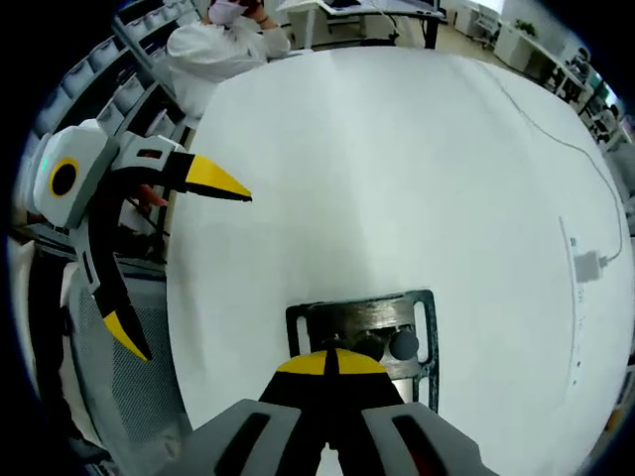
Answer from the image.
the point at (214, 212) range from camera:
23.2 centimetres
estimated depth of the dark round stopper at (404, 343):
11.5 centimetres
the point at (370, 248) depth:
19.5 centimetres
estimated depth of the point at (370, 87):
25.0 centimetres
